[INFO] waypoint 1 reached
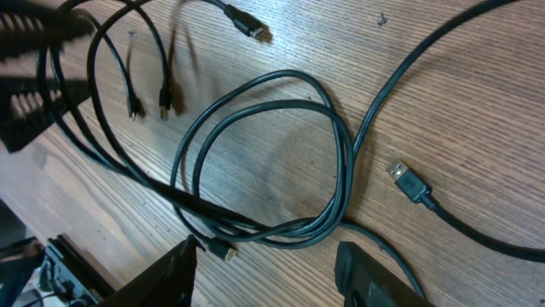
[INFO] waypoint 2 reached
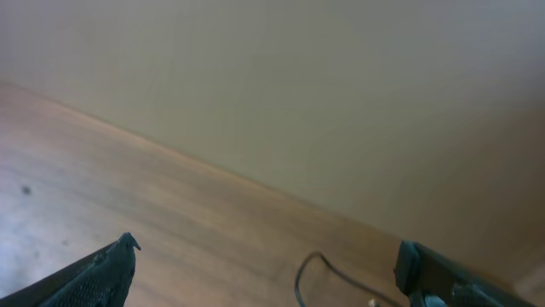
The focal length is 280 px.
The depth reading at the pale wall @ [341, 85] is 531 mm.
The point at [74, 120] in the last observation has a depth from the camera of 663 mm.
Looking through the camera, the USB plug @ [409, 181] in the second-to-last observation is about 182 mm away.
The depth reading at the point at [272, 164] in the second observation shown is 642 mm.
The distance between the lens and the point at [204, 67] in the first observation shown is 262 mm.
